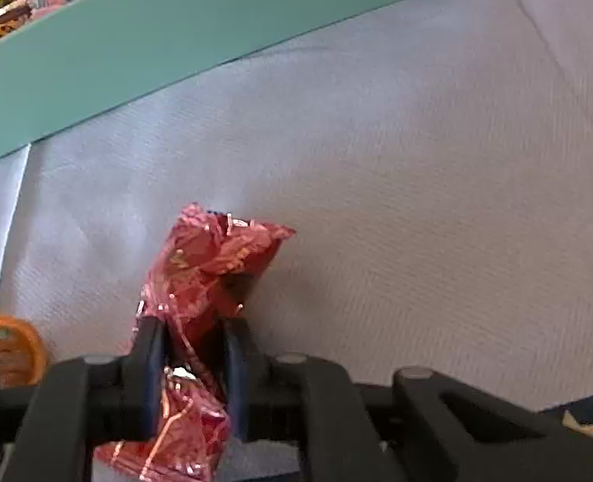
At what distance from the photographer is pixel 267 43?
0.235m

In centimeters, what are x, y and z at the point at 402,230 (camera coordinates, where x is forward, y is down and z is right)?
(17.8, -0.3, 3.3)

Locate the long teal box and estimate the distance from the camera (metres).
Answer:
(175,48), 0.228 metres

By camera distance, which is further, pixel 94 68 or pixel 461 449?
pixel 94 68

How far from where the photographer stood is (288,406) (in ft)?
0.301

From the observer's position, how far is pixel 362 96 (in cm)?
20.9

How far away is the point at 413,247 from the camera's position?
0.570 ft

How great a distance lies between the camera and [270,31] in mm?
230

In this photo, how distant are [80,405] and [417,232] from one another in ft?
0.406

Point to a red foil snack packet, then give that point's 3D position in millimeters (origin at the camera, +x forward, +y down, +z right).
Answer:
(202, 280), at (142, 10, -23)

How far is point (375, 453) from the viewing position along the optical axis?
0.069 metres

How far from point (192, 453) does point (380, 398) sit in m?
0.060

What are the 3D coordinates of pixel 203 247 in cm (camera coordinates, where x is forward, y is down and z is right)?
(14.8, 0.2, -2.4)

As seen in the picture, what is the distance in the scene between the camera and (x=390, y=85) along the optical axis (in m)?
0.208

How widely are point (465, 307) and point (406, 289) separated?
0.062 feet

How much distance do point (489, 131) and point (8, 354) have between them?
18.5 centimetres

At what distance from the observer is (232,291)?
145mm

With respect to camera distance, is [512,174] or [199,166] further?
[199,166]

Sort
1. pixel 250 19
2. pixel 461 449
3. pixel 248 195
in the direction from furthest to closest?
pixel 250 19, pixel 248 195, pixel 461 449

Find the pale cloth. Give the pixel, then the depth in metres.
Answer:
[444,165], 0.185 metres
